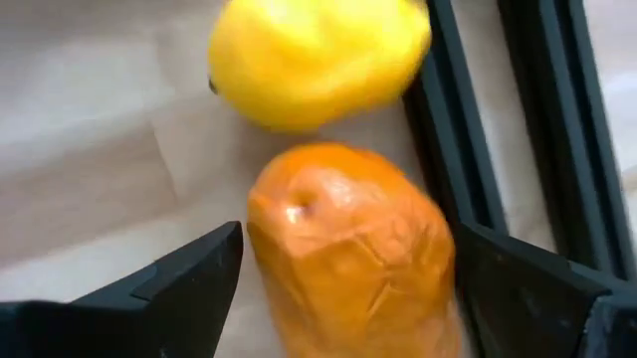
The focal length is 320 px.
- How far ahead of the fingertips, along the gripper's axis, is the dark frame rail seen at (x=468, y=149), in mm?
- 33 millimetres
- Where does the yellow fruit seen at (x=317, y=60) sit relative to the end effector, in its frame, along all three axes, in mm?
- 13 millimetres to the left / 56 millimetres up / 3 millimetres forward
- which way to nudge the arm for the dark frame rail seen at (x=468, y=149), left or right
- Right
- Which way, and how far, should the hand shift sideways to be centered on the orange fruit seen at (x=350, y=253), in mm?
- 4 millimetres to the left
